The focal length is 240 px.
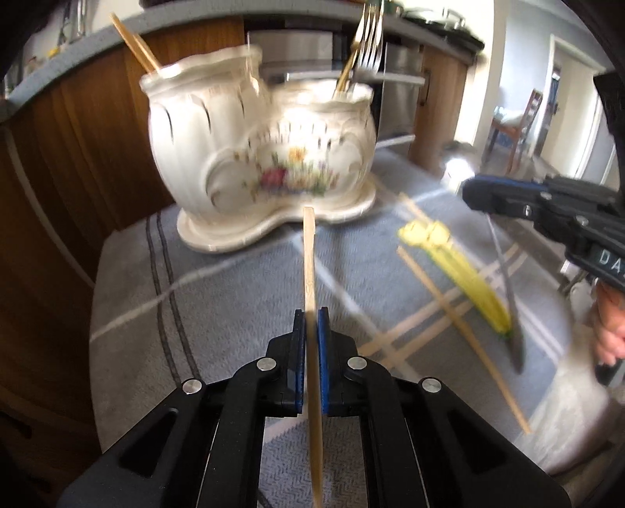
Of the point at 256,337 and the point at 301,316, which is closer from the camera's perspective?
the point at 301,316

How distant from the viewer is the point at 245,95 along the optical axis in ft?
0.373

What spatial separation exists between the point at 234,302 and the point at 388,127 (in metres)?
0.727

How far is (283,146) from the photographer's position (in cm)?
14.5

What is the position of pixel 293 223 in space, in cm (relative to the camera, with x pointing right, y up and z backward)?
(-1.8, 3.2, -22.2)

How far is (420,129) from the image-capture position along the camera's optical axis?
2.470 feet

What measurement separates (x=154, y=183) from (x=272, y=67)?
0.317 meters

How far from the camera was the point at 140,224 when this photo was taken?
0.721 feet

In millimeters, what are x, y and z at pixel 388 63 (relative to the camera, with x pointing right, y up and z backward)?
(211, 544, -484)

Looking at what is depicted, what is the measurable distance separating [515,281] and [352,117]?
0.208 meters

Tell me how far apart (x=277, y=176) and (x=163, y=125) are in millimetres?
85

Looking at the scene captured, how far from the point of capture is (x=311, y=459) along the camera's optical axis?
0.087 meters

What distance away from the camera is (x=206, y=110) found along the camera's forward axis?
0.105m

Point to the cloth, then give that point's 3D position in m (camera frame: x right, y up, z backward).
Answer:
(234, 312), at (-0.055, -0.038, -0.160)

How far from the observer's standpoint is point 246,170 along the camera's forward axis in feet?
0.462

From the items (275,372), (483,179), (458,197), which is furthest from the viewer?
(458,197)

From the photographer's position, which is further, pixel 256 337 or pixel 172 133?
pixel 256 337

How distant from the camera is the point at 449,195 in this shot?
0.260 metres
